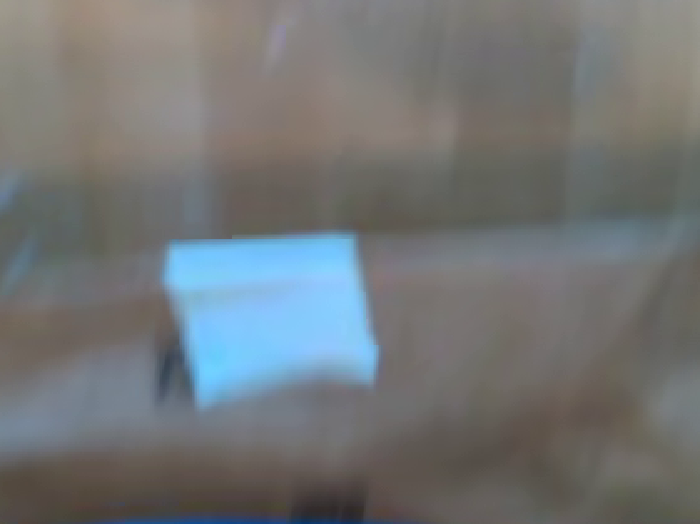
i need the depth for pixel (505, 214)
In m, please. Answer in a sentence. The distance from the camera to pixel (505, 214) is 0.344 m.
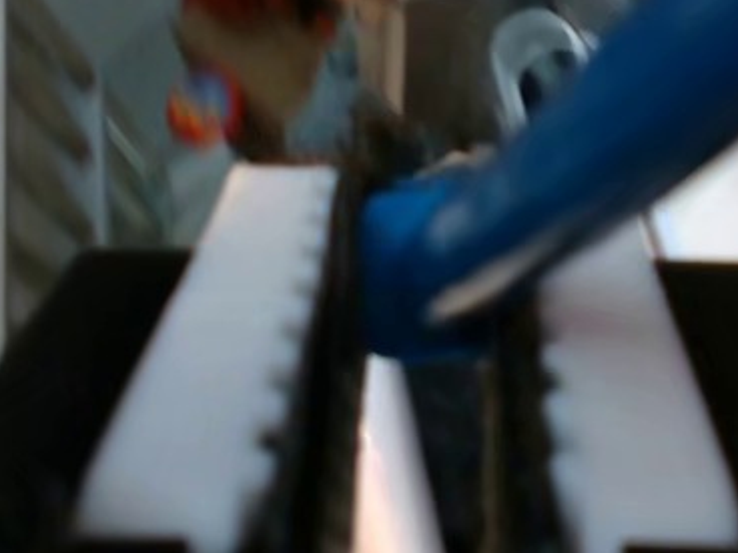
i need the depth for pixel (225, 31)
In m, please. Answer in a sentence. The distance from the camera to pixel (225, 31) is 3.946 m.
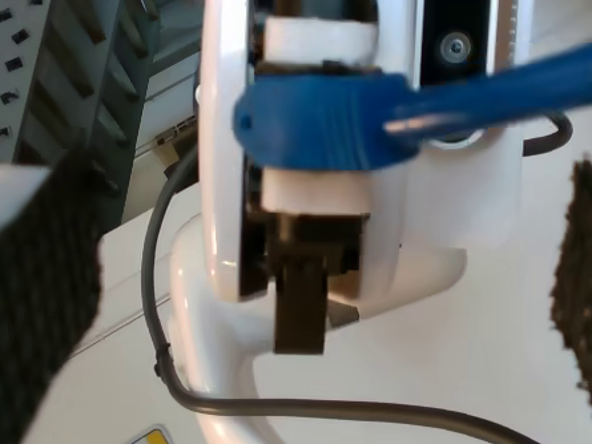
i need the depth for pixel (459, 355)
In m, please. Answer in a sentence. The distance from the camera to pixel (459, 355) is 1.353 m.
